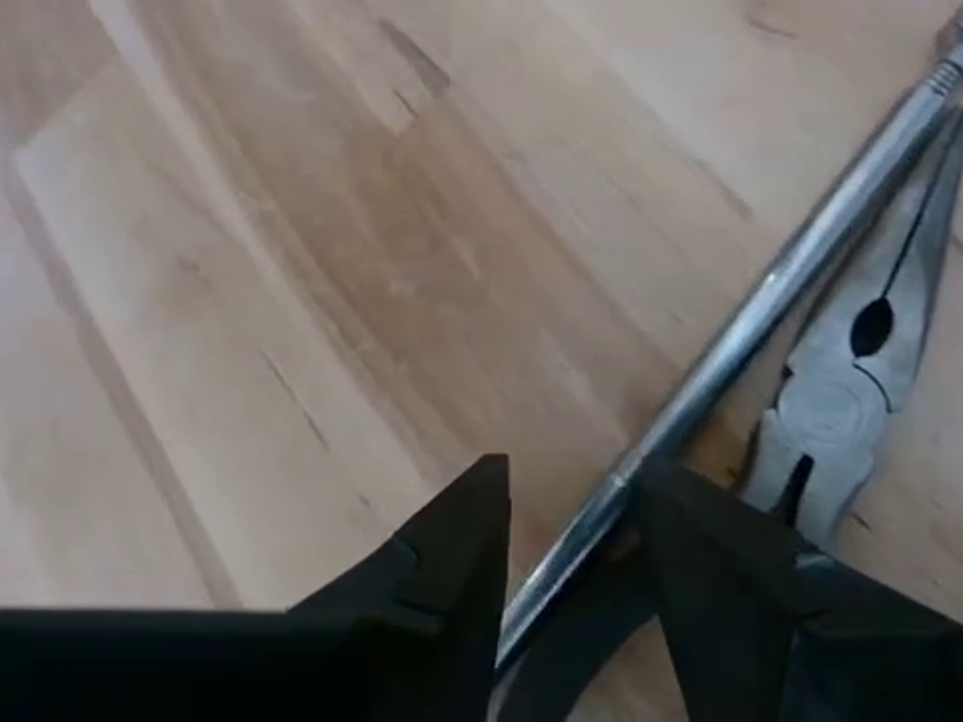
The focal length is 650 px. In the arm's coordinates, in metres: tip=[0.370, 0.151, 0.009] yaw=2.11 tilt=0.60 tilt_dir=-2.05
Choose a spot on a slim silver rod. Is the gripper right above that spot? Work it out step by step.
Slim silver rod: at (785, 265)
Spot straight below the gripper: (598, 472)
Error right in the image ~ 0.035 m
Error up in the image ~ 0.036 m
Image right, in the arm's axes = (cos(yaw), sin(yaw)) = (cos(2.11), sin(2.11)) = (-0.513, 0.858)
Image up, in the arm's axes = (-sin(yaw), cos(yaw)) = (-0.858, -0.513)
Move = error right * image right + error up * image up = 0.035 * (-0.513, 0.858) + 0.036 * (-0.858, -0.513) = (-0.049, 0.012) m
Target = tip + move = (0.370, 0.151) + (-0.049, 0.012) = (0.321, 0.163) m
Length of the move = sqrt((-0.049)**2 + 0.012**2) = 0.050 m
Lined up (within 0.02 m)? 0.050 >= 0.02, so no
